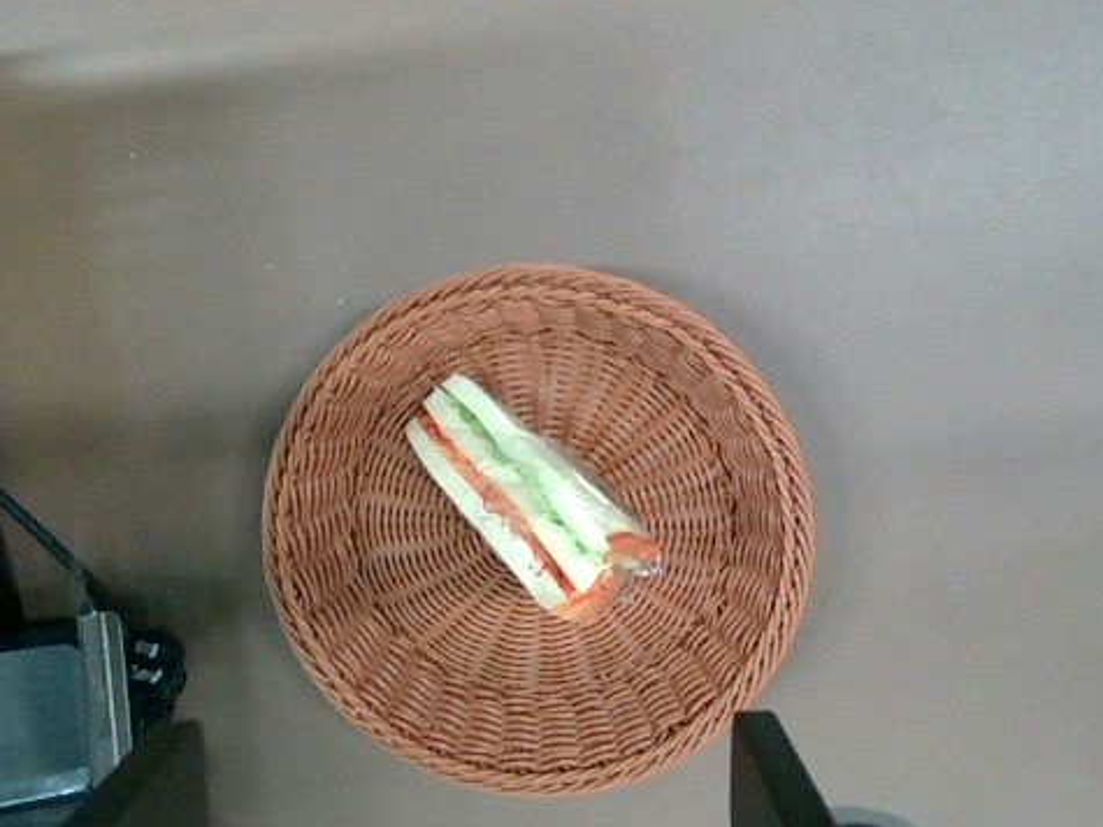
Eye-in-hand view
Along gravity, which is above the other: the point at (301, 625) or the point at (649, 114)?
point at (301, 625)
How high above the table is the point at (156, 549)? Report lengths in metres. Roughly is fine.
0.00
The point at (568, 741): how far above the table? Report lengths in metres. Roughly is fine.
0.04
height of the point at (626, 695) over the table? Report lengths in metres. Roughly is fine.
0.02
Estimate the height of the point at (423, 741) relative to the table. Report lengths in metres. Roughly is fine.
0.05
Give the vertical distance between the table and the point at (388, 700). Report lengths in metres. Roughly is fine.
0.04
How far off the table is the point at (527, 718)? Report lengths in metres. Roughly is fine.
0.02
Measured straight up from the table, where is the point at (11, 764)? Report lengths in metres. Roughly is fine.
0.05
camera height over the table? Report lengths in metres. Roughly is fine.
0.51
